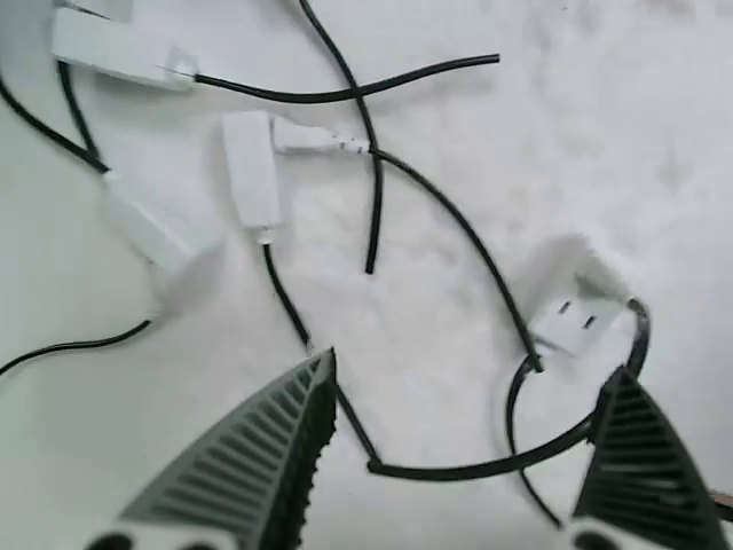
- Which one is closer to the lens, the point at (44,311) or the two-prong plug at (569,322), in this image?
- The two-prong plug at (569,322).
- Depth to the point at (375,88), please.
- 228 millimetres.
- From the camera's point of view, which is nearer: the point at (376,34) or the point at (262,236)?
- The point at (376,34).
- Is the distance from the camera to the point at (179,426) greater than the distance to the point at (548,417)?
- Yes.
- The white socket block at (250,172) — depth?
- 247 millimetres.
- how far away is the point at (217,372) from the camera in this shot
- 288 millimetres.
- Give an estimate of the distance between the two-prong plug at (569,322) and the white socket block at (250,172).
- 167 millimetres.
